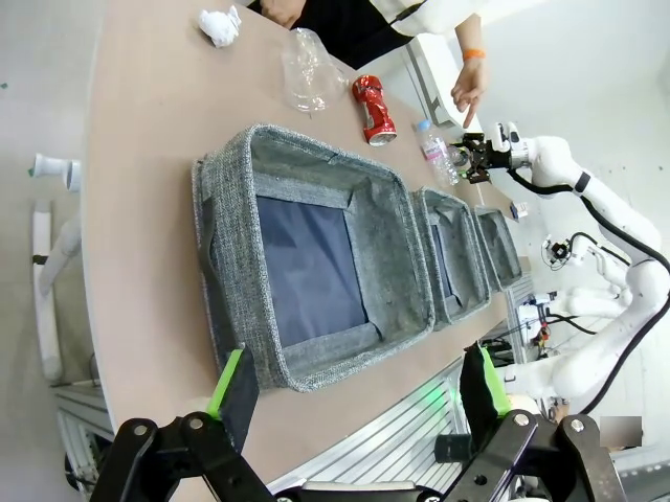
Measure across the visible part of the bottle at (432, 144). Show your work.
True size ~ 16.5 cm
Opposite edges: (423, 120), (448, 184)
Size in pixels = sqrt((448 - 423)**2 + (184 - 120)**2) = 69 px
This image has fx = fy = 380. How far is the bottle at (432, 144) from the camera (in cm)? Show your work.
Depth = focal length * true size / size in pixels = 380 * 16.5 / 69 = 90.9 cm
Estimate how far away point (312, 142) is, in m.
0.350
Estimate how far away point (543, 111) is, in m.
3.500
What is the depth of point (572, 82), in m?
3.041
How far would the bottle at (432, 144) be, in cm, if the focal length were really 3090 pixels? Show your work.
Depth = focal length * true size / size in pixels = 3090 * 16.5 / 69 = 738.9 cm
